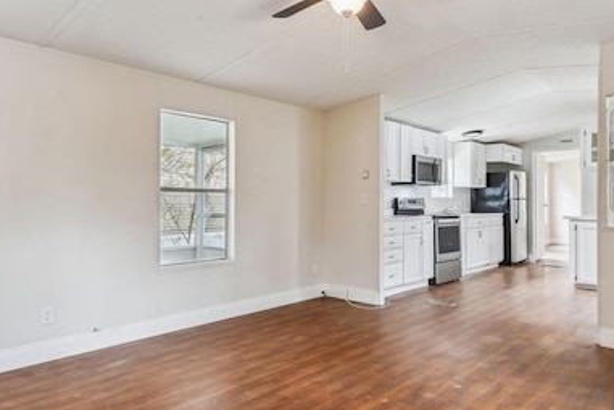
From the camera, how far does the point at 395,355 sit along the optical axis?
139 inches

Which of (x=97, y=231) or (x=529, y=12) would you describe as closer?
(x=529, y=12)

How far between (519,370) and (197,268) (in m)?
2.94

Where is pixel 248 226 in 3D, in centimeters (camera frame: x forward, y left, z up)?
(490, 62, -24)

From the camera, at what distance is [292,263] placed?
17.6 feet

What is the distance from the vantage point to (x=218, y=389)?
9.52 ft

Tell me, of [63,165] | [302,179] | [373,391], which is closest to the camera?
[373,391]

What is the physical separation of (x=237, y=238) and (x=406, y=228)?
7.61ft

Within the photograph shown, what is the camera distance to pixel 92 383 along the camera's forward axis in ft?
9.94

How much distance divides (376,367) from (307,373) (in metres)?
0.53

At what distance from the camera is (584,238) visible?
6.01 m

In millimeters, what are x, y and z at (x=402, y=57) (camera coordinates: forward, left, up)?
(4048, -879, 1351)

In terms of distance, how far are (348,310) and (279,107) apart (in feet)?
8.06

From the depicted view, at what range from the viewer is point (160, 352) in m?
3.61

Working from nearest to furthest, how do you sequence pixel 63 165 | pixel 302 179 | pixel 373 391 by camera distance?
pixel 373 391 → pixel 63 165 → pixel 302 179

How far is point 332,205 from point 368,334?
1.94m

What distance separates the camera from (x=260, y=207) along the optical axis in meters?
5.01

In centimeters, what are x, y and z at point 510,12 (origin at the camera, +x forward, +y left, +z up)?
(312, -145, 137)

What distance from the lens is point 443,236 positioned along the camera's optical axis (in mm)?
6521

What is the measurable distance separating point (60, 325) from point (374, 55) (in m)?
3.42

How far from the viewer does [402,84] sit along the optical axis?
15.8 ft

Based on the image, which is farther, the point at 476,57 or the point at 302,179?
the point at 302,179

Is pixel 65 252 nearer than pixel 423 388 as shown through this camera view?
No
